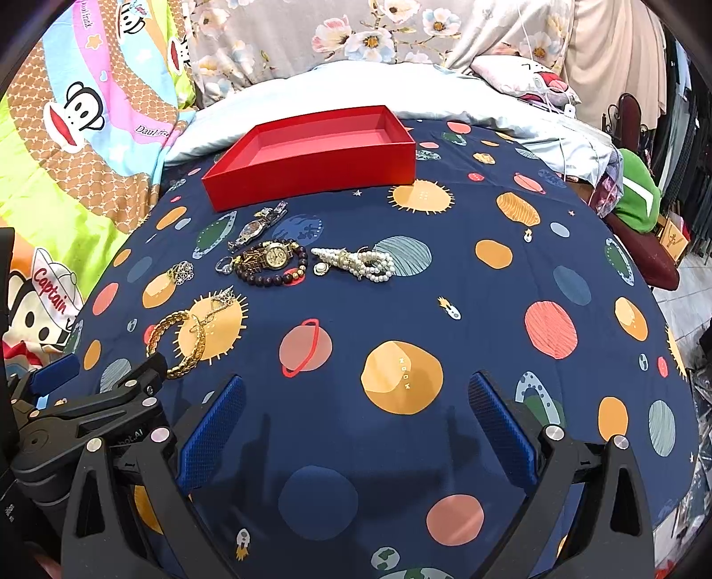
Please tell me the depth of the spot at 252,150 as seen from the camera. about 40.0 centimetres
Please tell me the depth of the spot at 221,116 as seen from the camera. about 60.2 centimetres
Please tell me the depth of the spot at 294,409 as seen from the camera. about 14.9 centimetres
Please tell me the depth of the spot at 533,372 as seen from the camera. about 14.4 centimetres
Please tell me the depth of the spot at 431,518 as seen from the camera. about 10.3 centimetres
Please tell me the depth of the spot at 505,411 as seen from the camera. about 7.9 centimetres
